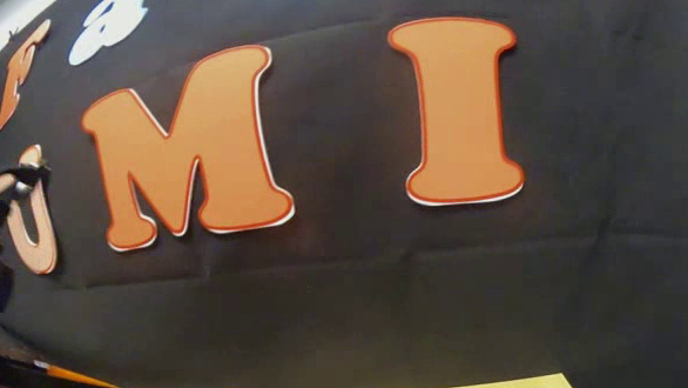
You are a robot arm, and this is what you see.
What's the distance to the surface at (676,189) from the camera position?
a) 604 mm
b) 877 mm
c) 416 mm
d) 287 mm
c
For the log: distance between the surface at (447,120) and the surface at (676,189)?
a) 800 mm
b) 381 mm
b
Measure the surface at (535,105) to the surface at (410,41), straight line.
a) 280 mm
b) 185 mm
b
